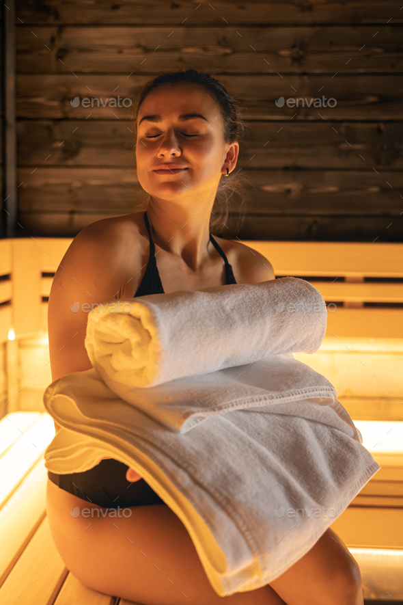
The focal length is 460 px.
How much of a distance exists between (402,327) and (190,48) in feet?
4.53

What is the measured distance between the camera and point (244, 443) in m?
0.59

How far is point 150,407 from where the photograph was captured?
1.85ft

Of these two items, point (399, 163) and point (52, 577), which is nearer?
point (52, 577)

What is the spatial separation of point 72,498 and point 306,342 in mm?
475

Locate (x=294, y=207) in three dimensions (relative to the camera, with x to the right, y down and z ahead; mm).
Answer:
(389, -397, 1917)

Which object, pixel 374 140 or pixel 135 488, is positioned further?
pixel 374 140

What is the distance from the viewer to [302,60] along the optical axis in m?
1.83

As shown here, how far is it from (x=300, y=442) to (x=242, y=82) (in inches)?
63.5

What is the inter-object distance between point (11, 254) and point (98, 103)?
0.70 meters

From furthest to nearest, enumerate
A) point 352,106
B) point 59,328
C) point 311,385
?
1. point 352,106
2. point 59,328
3. point 311,385

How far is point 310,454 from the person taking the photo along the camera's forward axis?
0.64 metres

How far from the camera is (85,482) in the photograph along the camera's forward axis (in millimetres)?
760

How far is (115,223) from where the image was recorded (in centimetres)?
91

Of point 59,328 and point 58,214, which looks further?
point 58,214

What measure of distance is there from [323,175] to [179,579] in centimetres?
161

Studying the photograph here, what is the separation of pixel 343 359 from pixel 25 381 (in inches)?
52.9

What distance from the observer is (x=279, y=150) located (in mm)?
1882

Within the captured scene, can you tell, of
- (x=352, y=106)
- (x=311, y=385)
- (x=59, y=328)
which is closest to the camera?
(x=311, y=385)

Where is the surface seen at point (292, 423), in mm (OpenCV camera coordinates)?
(133, 176, 667)

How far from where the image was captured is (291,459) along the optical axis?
2.06 ft

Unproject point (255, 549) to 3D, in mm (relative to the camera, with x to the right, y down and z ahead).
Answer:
(59, 269, 499)

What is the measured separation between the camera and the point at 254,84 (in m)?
1.84
